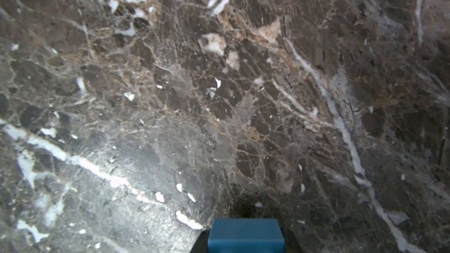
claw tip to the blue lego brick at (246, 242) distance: 1.9 centimeters.
